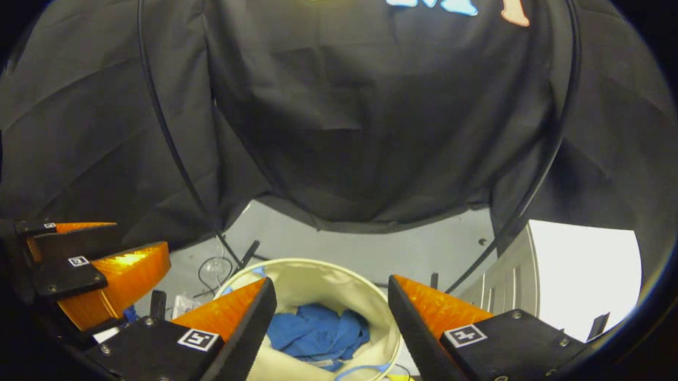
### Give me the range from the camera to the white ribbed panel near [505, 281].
Its depth is about 0.399 meters.

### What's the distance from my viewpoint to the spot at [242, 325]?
I'd estimate 0.085 meters.

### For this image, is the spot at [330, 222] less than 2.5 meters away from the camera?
Yes

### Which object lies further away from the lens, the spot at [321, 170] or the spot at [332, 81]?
The spot at [321, 170] is the more distant one.

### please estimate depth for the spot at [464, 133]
I'd estimate 0.771 meters.

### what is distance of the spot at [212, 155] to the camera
0.884 meters, roughly.

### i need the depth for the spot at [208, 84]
It's roughly 0.802 meters from the lens.

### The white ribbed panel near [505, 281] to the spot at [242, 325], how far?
~0.554 meters

